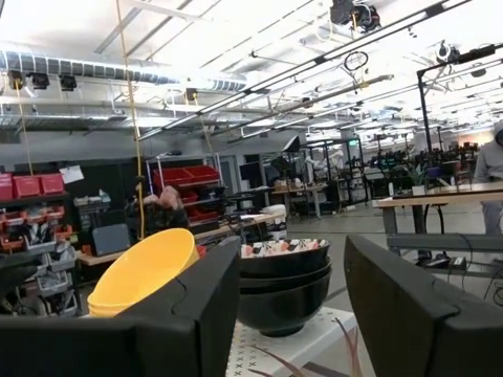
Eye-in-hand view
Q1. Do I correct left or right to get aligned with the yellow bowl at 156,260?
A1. left

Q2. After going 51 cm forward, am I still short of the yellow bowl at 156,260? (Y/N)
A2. N.

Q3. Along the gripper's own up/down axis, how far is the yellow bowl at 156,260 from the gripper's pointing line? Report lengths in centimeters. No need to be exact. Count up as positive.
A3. -16

